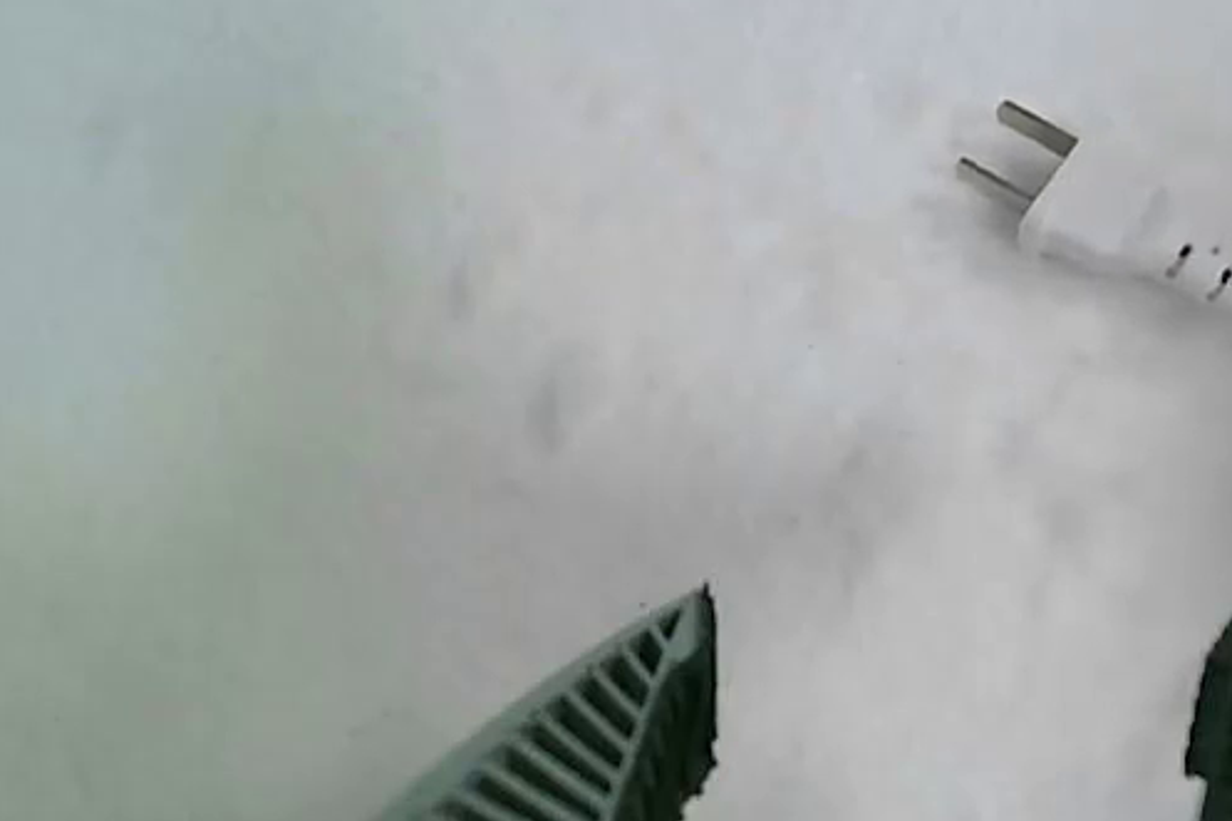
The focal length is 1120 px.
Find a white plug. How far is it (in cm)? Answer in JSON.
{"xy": [1101, 214], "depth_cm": 16.1}
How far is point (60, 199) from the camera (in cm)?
17.9
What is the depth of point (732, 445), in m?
0.166
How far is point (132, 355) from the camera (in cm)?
17.3
